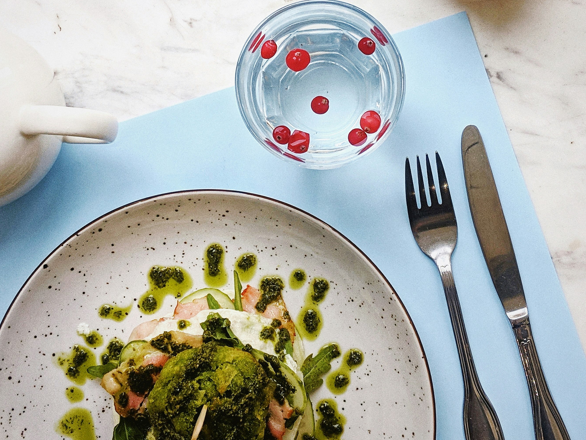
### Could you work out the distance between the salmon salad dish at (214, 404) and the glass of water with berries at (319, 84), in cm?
Just about 19.3 centimeters.

